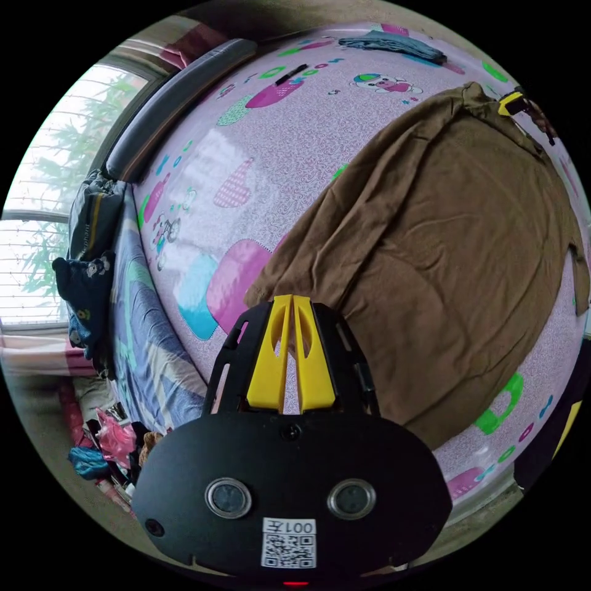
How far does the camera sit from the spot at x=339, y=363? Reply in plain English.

From the viewpoint of this photo, the spot at x=339, y=363 is 7.6 cm away.

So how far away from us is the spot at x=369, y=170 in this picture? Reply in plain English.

The distance between the lens and the spot at x=369, y=170 is 15.6 cm.

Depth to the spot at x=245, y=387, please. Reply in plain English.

The spot at x=245, y=387 is at a depth of 6.5 cm.

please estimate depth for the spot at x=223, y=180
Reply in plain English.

Along the camera's viewing axis, the spot at x=223, y=180 is 25.1 cm out.

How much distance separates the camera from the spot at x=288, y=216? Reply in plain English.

The z-distance from the camera to the spot at x=288, y=216 is 20.6 cm.

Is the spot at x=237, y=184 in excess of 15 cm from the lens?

yes

